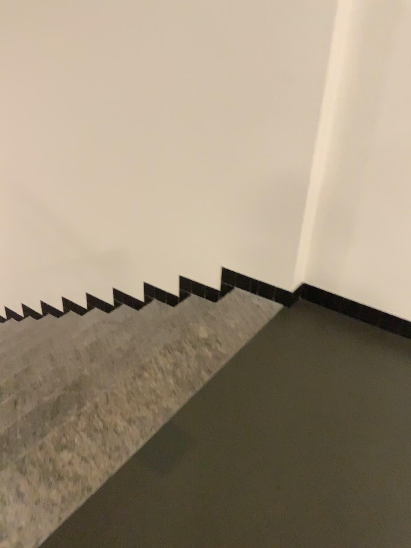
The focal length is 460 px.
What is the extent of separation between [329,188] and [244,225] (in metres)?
0.47

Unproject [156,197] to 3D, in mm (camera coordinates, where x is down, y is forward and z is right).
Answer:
(-418, 2684, -284)

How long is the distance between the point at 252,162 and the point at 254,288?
27.7 inches

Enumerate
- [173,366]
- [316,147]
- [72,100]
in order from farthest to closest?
[72,100] > [316,147] > [173,366]

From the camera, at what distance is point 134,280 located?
3.09 m

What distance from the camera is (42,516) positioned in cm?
138

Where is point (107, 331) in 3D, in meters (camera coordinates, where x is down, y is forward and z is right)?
(0.38, 2.75, -0.59)

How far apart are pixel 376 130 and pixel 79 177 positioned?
1.89m

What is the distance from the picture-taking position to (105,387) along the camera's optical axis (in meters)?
1.92

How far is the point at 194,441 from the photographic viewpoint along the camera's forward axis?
164 centimetres

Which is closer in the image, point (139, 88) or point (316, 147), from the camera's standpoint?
point (316, 147)

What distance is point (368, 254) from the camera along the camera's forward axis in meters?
2.18

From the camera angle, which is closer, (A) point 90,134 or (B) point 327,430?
(B) point 327,430

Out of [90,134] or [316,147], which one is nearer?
[316,147]

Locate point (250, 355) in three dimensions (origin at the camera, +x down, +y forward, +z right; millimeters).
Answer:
(393, 2053, 206)

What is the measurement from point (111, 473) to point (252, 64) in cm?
174

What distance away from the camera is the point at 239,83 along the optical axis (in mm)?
2090

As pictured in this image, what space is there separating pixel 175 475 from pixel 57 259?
2400 millimetres

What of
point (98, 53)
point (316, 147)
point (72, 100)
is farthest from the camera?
point (72, 100)

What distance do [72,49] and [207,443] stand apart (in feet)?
7.36

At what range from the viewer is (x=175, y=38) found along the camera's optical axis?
2.19m

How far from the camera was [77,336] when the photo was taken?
2.92 m

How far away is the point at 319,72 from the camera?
74.8 inches
